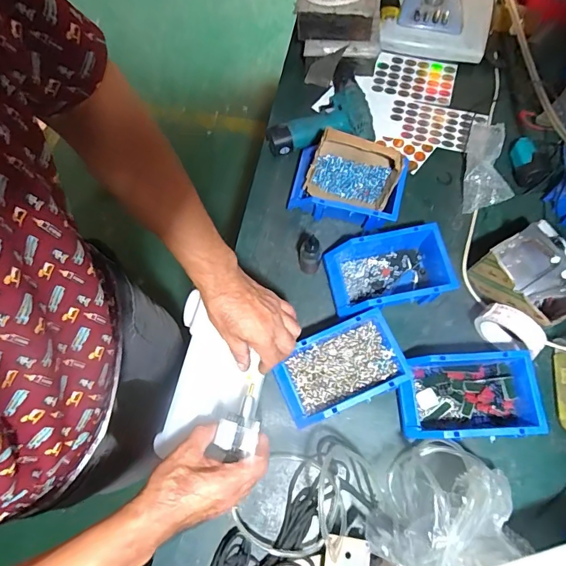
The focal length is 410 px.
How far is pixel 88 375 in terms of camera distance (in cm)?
36.9

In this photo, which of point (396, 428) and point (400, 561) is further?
point (396, 428)

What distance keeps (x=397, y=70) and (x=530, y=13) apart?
282mm

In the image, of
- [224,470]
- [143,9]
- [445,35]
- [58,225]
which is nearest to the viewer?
[58,225]

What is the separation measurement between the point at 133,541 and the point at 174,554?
0.273 m

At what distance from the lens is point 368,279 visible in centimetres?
70.9

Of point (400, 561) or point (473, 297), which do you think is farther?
point (473, 297)

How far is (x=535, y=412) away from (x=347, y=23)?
2.464ft

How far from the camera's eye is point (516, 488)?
0.606 meters

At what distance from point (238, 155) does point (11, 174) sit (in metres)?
1.353

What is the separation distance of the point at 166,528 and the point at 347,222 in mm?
545

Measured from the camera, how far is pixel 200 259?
46.0cm

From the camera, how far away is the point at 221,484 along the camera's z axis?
0.429 meters

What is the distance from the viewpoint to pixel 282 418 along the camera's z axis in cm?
65.1

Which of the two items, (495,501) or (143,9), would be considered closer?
(495,501)

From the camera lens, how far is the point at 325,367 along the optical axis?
2.076ft

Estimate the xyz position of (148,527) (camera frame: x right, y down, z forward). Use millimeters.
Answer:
(-127, 231, 391)

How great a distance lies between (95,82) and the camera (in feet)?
1.123

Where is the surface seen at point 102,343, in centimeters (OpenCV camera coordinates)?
(-16.5, 5.5, 37.9)

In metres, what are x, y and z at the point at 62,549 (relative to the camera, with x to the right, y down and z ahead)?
(-0.189, 0.229, 0.354)

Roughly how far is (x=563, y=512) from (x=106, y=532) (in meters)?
0.618

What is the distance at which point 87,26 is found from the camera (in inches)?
12.72

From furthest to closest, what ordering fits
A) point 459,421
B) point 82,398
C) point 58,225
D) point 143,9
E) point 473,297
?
point 143,9
point 473,297
point 459,421
point 82,398
point 58,225
